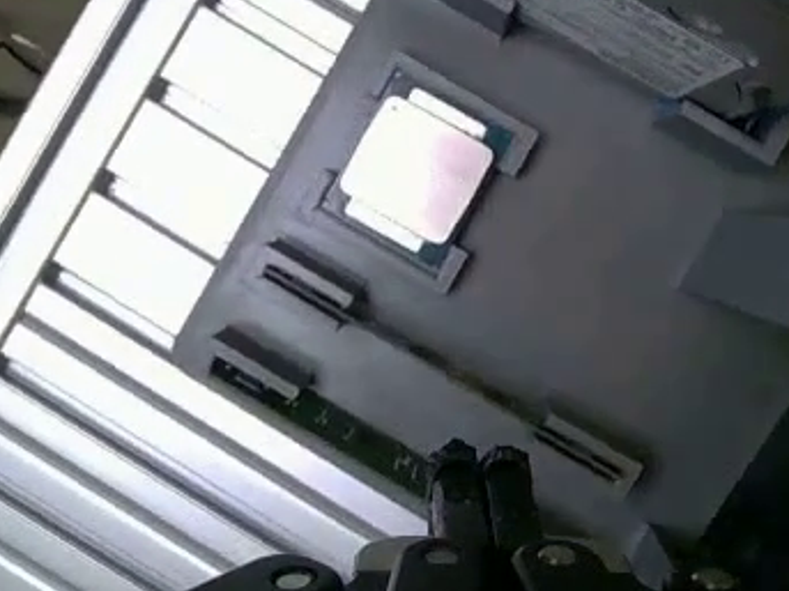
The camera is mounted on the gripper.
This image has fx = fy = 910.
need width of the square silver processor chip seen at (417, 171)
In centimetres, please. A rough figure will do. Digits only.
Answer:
4
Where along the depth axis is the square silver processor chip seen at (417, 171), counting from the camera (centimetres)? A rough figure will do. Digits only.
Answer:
30
